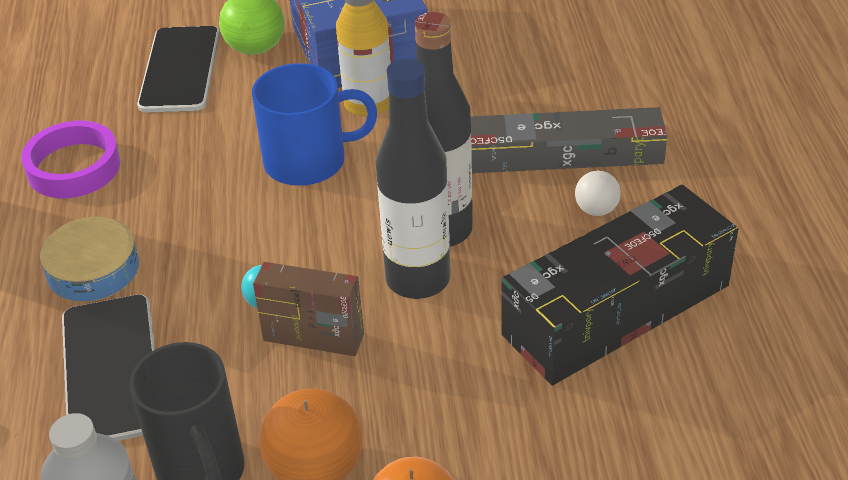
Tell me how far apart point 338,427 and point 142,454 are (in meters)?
0.18

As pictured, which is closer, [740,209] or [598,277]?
[598,277]

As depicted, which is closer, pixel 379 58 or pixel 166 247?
pixel 166 247

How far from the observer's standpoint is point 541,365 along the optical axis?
1094 mm

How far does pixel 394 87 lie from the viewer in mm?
1035

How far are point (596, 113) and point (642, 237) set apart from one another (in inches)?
8.72

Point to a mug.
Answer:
(308,133)

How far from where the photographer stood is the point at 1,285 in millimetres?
1208

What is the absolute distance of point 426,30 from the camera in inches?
42.38

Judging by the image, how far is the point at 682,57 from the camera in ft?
4.68

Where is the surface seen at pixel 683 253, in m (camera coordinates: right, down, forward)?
(0.219, 0.011, 1.100)

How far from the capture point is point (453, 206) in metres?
1.19

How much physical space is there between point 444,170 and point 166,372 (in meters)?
0.28

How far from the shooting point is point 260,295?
110.2cm

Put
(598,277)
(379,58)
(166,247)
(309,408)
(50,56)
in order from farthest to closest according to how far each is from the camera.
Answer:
(50,56), (379,58), (166,247), (598,277), (309,408)

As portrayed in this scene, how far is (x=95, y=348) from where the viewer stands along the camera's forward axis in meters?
1.14

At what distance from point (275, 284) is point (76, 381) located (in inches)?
7.51

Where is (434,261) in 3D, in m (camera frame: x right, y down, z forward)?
(0.009, 0.019, 1.149)
